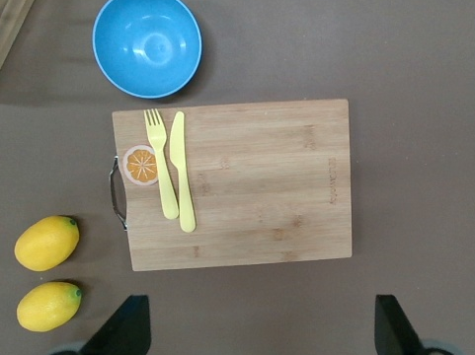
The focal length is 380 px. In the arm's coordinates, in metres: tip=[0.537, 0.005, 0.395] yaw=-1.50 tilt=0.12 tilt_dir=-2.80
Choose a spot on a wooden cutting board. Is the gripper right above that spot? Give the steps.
Wooden cutting board: pixel (270, 162)
Going straight down, the gripper lands at: (271, 149)
Error right in the image ≈ -0.003 m
Error up in the image ≈ -0.018 m
Image right, in the arm's axes = (cos(yaw), sin(yaw)) = (cos(-1.50), sin(-1.50)) = (0.071, -0.997)
Image up, in the arm's axes = (-sin(yaw), cos(yaw)) = (0.997, 0.071)
Move = error right * image right + error up * image up = -0.003 * (0.071, -0.997) + (-0.018) * (0.997, 0.071) = (-0.018, 0.002) m
Target = tip + move = (0.537, 0.005) + (-0.018, 0.002) = (0.519, 0.007) m
Distance to move = sqrt((-0.018)^2 + 0.002^2) = 0.018 m
Lined up (within 0.02 m)? 0.018 < 0.02, so yes
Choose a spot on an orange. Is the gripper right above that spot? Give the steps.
Orange: pixel (138, 164)
Going straight down, the gripper lands at: (271, 149)
Error right in the image ≈ -0.187 m
Error up in the image ≈ -0.014 m
Image right, in the arm's axes = (cos(yaw), sin(yaw)) = (cos(-1.50), sin(-1.50)) = (0.071, -0.997)
Image up, in the arm's axes = (-sin(yaw), cos(yaw)) = (0.997, 0.071)
Move = error right * image right + error up * image up = -0.187 * (0.071, -0.997) + (-0.014) * (0.997, 0.071) = (-0.027, 0.185) m
Target = tip + move = (0.537, 0.005) + (-0.027, 0.185) = (0.510, 0.190) m
Distance to move = sqrt((-0.027)^2 + 0.185^2) = 0.187 m
Lined up (within 0.02 m)? 0.187 >= 0.02, so no
